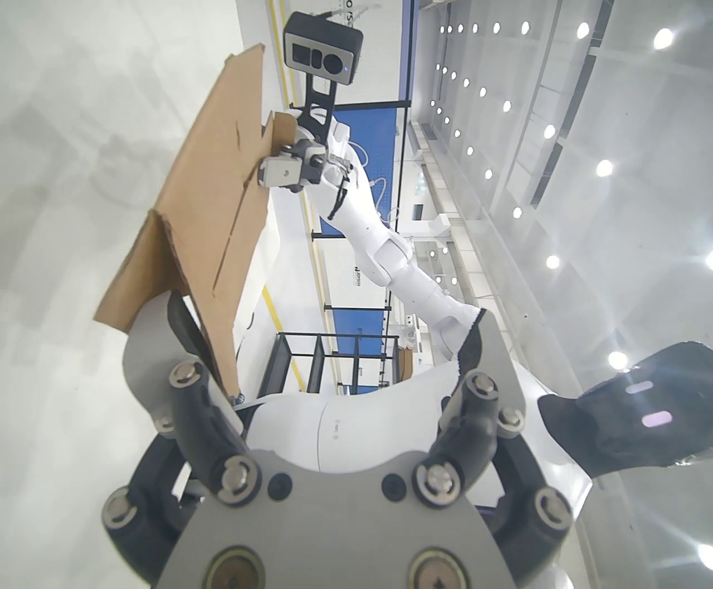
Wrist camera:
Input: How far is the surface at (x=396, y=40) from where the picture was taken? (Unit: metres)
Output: The camera is 2.156 metres from the surface at (x=396, y=40).
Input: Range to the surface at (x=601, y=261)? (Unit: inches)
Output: Roughly 115.0 inches.
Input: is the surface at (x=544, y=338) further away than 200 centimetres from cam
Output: Yep
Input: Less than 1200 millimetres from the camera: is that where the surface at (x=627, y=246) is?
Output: Nope
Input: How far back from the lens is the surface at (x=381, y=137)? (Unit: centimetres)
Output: Around 265.0 centimetres.
